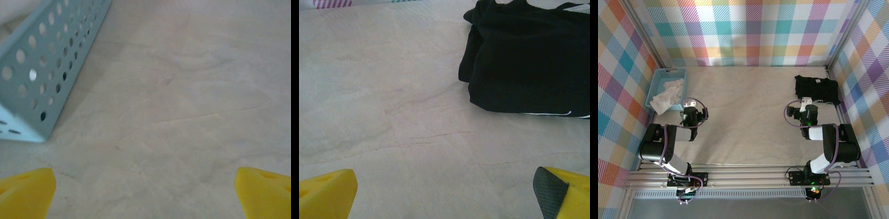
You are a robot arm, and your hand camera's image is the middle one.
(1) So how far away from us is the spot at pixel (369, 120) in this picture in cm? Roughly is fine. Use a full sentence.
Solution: The camera's distance to the spot at pixel (369, 120) comes out to 19 cm.
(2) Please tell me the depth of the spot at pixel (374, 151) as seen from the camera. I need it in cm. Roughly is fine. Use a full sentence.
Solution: The camera is separated from the spot at pixel (374, 151) by 17 cm.
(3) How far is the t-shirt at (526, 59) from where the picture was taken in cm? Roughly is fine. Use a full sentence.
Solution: From the lens, the t-shirt at (526, 59) is about 16 cm away.
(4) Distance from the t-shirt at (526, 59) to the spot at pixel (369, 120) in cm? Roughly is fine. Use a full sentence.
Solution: The distance from the spot at pixel (369, 120) to the t-shirt at (526, 59) is 17 cm.
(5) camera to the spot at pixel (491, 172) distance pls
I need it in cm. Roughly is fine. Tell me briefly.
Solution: The depth of the spot at pixel (491, 172) is 15 cm.
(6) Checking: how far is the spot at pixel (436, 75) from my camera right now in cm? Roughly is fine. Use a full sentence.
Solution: The distance from the camera to the spot at pixel (436, 75) is 23 cm.
